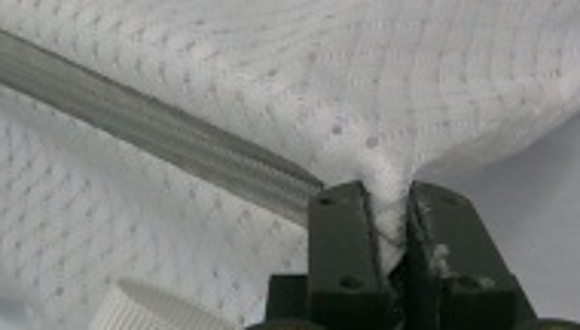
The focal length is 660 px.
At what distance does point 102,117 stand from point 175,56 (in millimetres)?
28

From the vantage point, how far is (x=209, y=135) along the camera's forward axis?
0.164 meters

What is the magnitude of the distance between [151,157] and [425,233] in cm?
9.4

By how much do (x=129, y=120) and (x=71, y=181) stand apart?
2.9cm

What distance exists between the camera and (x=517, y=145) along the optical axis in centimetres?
15.1

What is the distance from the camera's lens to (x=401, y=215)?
11.3 centimetres

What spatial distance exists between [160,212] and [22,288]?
0.052m

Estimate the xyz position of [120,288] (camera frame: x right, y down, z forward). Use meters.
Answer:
(-0.044, 0.032, 0.174)

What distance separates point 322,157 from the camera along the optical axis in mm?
132

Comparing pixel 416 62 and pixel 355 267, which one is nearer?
pixel 355 267

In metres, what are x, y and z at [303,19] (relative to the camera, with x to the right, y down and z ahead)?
(0.004, -0.038, 0.180)

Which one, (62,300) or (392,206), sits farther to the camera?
(62,300)

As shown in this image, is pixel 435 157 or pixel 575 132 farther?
pixel 575 132

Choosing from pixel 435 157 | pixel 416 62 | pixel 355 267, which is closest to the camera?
pixel 355 267

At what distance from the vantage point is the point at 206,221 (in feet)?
0.537

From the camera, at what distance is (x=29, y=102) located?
7.54 inches

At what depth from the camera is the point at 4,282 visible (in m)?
0.197

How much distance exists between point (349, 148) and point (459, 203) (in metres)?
0.031

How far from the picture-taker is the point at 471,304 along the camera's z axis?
7.5 cm

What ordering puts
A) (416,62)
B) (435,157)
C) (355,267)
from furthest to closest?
(416,62) > (435,157) > (355,267)

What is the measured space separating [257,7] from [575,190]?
0.321ft

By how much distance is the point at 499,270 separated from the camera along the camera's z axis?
0.080 metres

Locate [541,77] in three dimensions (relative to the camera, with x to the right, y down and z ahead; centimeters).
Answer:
(6.0, -2.0, 15.4)
